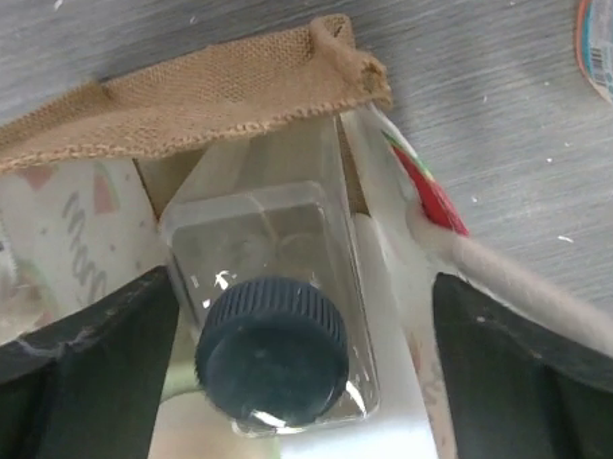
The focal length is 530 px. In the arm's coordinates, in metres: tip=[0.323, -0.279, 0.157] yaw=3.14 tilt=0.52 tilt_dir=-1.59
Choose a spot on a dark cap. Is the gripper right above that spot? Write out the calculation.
Dark cap: at (271, 353)
Going straight down, the gripper lands at: (304, 280)
Gap right in the image: about -0.007 m
Gap up in the image: about 0.001 m
Image right, in the arm's axes = (cos(yaw), sin(yaw)) = (cos(3.14), sin(3.14)) = (-1.000, 0.002)
Image up, in the arm's axes = (-sin(yaw), cos(yaw)) = (-0.002, -1.000)
Move = gap right * image right + gap up * image up = -0.007 * (-1.000, 0.002) + 0.001 * (-0.002, -1.000) = (0.007, -0.001) m
Target = tip + move = (0.323, -0.279) + (0.007, -0.001) = (0.330, -0.280) m
Length of the move = sqrt(0.007^2 + (-0.001)^2) = 0.007 m
Lined up (within 0.02 m)? 0.007 < 0.02, so yes
